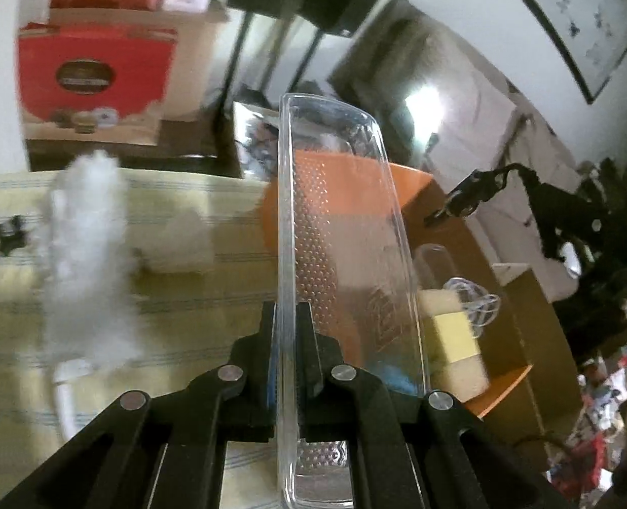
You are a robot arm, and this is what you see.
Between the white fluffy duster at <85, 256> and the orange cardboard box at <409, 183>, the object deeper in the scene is the orange cardboard box.
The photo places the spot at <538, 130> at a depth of one hundred seven centimetres.
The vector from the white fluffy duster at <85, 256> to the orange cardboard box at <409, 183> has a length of thirty-eight centimetres.
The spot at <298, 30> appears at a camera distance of eighty-two centimetres.
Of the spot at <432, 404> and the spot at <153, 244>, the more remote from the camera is the spot at <153, 244>.
